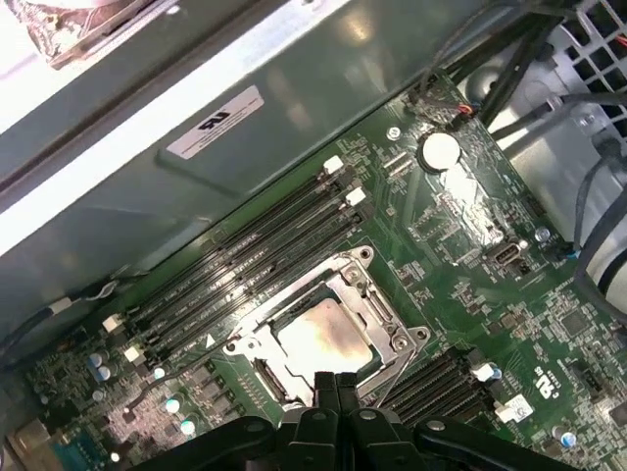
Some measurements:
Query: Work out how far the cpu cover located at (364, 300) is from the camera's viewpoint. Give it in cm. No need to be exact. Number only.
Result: 22
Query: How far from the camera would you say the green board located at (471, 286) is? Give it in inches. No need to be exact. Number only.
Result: 9
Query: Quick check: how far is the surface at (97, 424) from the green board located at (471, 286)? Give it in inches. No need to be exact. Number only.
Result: 9
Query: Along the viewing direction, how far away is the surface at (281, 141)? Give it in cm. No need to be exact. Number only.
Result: 17
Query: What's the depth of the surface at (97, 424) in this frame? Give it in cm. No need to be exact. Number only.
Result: 23
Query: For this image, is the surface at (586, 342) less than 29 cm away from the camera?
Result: Yes.
